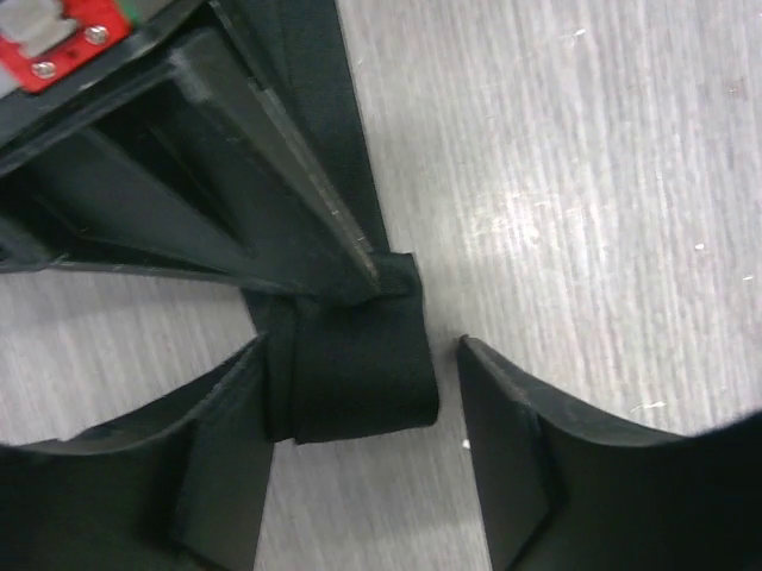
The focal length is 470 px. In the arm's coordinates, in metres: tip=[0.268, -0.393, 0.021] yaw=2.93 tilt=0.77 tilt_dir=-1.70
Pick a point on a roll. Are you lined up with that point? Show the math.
Roll: at (350, 382)
Going straight down, the gripper lands at: (371, 345)
Offset right in the picture: about -0.004 m
Offset up in the picture: about -0.008 m
Picture right, in the arm's axes = (cos(yaw), sin(yaw)) = (cos(2.93), sin(2.93)) = (-0.978, 0.210)
Picture up, in the arm's axes = (-sin(yaw), cos(yaw)) = (-0.210, -0.978)
Move = offset right * picture right + offset up * picture up = -0.004 * (-0.978, 0.210) + (-0.008) * (-0.210, -0.978) = (0.006, 0.007) m
Target = tip + move = (0.268, -0.393) + (0.006, 0.007) = (0.274, -0.386) m
Length of the move = sqrt(0.006^2 + 0.007^2) = 0.009 m
Lined up (within 0.02 m)? 0.009 < 0.02, so yes
